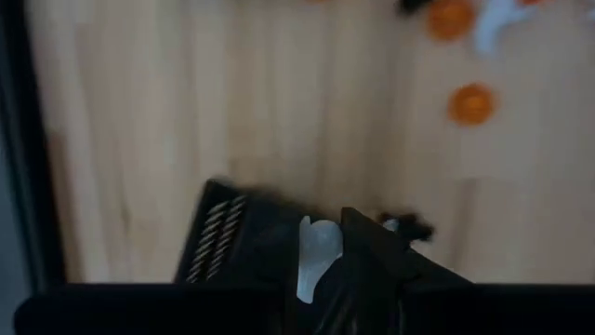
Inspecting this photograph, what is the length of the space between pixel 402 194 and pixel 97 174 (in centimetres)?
22.6

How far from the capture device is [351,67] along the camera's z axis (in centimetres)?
18.2

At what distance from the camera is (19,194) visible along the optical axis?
0.228 m

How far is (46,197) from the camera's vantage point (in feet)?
0.779

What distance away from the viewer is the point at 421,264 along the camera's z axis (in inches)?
2.58

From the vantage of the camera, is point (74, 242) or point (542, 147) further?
point (74, 242)

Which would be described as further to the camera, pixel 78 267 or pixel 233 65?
pixel 78 267

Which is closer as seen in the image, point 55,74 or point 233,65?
point 233,65

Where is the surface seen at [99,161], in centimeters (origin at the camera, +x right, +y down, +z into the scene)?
(-15.3, -0.7, 22.9)

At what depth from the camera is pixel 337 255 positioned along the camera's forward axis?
0.102 metres

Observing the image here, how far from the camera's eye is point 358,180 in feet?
0.634

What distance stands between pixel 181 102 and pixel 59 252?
0.563ft

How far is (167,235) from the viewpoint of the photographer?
229mm

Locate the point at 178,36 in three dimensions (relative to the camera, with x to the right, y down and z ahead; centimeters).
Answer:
(-8.1, -8.9, 20.0)

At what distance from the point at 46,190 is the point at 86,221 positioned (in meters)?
0.040

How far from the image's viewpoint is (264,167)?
8.04 inches

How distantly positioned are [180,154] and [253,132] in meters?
0.057

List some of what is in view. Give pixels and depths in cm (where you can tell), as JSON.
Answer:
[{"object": "basket", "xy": [218, 233]}, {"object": "white trinket", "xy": [316, 256], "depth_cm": 10.1}]
